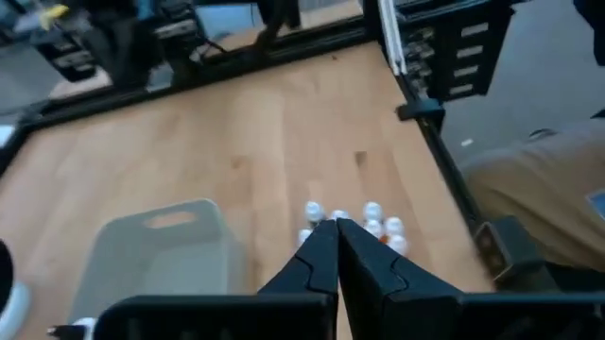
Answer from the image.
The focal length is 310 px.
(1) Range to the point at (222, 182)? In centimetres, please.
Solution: Depth: 43.0 cm.
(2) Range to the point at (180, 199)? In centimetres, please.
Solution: Depth: 42.8 cm.
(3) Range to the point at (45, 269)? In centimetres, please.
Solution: Depth: 40.7 cm.
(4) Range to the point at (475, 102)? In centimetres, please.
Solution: Depth: 138.1 cm.
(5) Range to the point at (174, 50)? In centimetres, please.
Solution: Depth: 37.6 cm.
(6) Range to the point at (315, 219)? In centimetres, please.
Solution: Depth: 31.7 cm.
